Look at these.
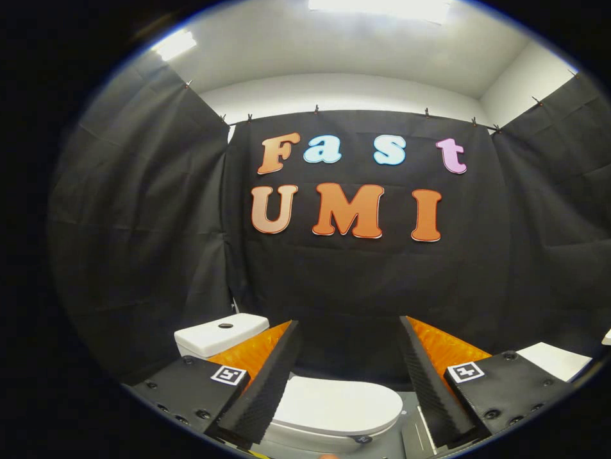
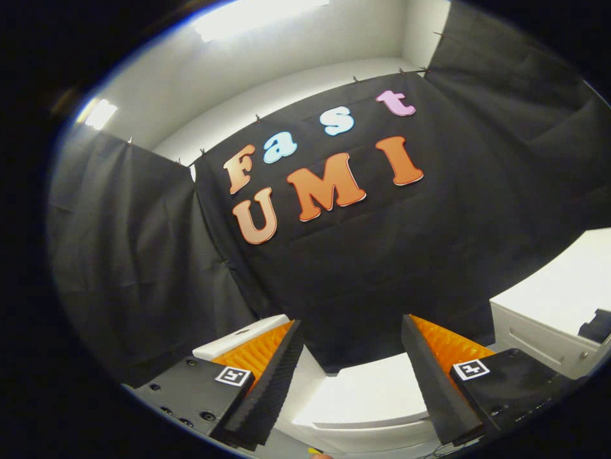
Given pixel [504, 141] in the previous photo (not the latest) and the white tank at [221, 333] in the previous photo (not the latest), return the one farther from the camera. My answer is pixel [504, 141] in the previous photo (not the latest).
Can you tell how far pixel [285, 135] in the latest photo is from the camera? Pixel [285, 135] in the latest photo sits about 1.248 m away.
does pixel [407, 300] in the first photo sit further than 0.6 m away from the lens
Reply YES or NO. YES.
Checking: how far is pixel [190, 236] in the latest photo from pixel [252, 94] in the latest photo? 1.553 m
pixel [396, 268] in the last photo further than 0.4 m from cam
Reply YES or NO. YES.
